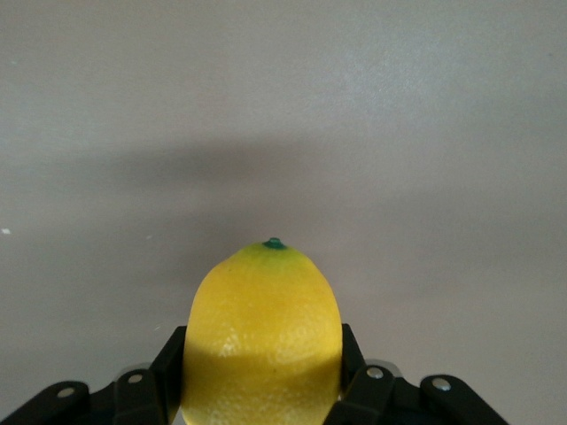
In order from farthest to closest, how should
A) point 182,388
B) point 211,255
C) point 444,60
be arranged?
point 211,255 → point 444,60 → point 182,388

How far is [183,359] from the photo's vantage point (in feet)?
0.424

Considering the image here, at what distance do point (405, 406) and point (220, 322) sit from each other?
63 mm

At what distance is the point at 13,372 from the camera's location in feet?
1.020

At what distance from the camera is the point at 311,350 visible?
11.5cm

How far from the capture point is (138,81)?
0.785ft

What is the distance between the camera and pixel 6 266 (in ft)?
0.926

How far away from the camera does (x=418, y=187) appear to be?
0.252 m

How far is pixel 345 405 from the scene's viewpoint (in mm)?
89

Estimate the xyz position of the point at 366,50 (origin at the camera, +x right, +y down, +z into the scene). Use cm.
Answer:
(5.4, -10.9, 22.8)

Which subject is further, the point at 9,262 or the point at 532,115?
the point at 9,262

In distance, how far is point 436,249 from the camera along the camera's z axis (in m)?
0.264

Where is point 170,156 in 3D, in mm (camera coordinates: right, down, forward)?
(-85, -43, 253)

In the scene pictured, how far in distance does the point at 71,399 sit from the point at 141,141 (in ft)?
0.623

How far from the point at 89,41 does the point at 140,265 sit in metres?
0.167

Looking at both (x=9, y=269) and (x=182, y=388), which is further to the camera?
(x=9, y=269)

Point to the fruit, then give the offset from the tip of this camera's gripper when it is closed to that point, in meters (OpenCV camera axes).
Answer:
[263,332], offset (0.004, -0.021, -0.052)

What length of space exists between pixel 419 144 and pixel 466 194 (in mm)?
52
